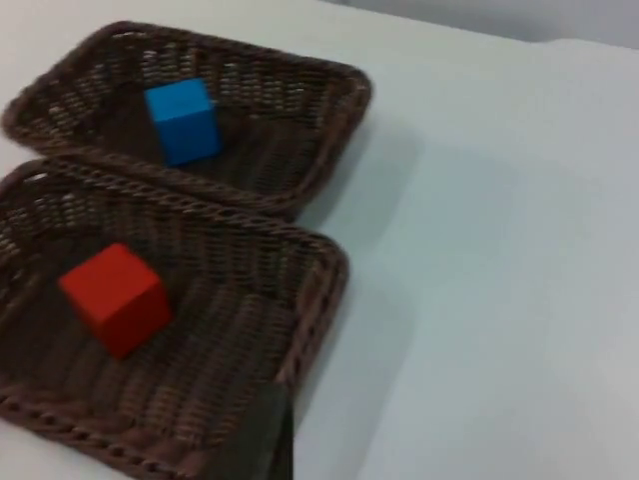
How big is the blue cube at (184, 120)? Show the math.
Physical span ≈ 6.7 cm
Opposite edges: (174, 83), (195, 159)
Apparent span = √((195 - 174)² + (159 - 83)²) = 79 px
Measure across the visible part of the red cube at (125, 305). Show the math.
Physical span ≈ 6.8 cm
Opposite edges: (91, 258), (148, 337)
Apparent span = √((148 - 91)² + (337 - 258)²) = 97 px
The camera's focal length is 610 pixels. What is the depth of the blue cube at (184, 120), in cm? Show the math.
Distance from the camera = focal length × physical span / apparent span = 610 × 6.7 / 79 = 51.7 cm
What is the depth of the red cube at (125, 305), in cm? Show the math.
Distance from the camera = focal length × physical span / apparent span = 610 × 6.8 / 97 = 42.8 cm
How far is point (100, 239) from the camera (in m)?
0.504
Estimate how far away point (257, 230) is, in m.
0.439
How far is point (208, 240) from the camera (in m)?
0.460
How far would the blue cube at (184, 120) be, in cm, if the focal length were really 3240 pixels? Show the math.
Distance from the camera = focal length × physical span / apparent span = 3240 × 6.7 / 79 = 274.8 cm
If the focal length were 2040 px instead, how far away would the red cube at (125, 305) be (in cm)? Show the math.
Distance from the camera = focal length × physical span / apparent span = 2040 × 6.8 / 97 = 143.0 cm
